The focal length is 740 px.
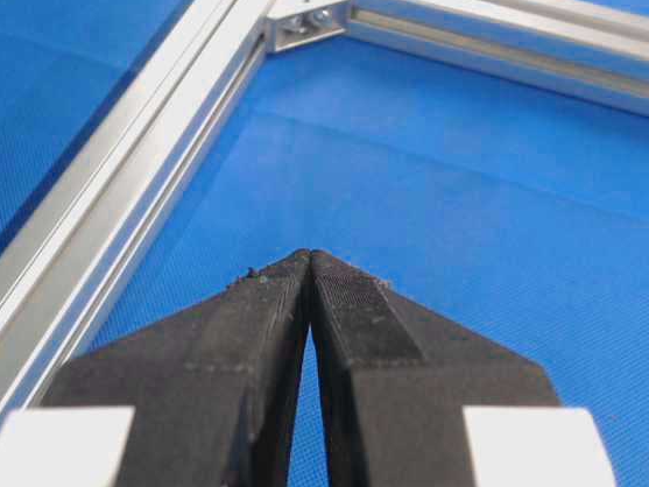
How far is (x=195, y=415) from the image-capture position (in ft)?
0.22

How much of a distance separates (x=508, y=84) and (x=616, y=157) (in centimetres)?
5.8

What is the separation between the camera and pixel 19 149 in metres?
0.29

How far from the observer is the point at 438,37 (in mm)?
333

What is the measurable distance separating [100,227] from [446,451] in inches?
7.68

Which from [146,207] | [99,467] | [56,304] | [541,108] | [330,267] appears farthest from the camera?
[541,108]

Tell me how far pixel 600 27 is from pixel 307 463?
0.725 feet

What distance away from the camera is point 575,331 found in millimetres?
259

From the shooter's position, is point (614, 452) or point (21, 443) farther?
point (614, 452)

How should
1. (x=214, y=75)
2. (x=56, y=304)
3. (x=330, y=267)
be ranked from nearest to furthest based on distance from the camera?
(x=330, y=267) → (x=56, y=304) → (x=214, y=75)

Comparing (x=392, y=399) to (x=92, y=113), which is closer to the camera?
(x=392, y=399)

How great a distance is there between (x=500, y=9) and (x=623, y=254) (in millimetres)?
117

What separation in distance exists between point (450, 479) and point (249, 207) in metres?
0.23

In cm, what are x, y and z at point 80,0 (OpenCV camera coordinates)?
(-11.9, -11.9, 35.7)

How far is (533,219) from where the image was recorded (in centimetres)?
29.0

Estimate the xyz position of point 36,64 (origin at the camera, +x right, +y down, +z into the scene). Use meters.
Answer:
(-0.128, -0.080, 0.326)

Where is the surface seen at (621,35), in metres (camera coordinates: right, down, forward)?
(0.126, -0.088, 0.317)

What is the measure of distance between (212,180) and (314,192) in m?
0.04

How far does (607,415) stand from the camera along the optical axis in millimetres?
241

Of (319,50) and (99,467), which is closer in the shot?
(99,467)

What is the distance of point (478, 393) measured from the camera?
0.230 feet

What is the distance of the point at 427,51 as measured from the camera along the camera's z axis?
1.112ft

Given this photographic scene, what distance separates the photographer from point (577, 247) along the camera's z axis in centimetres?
28.3
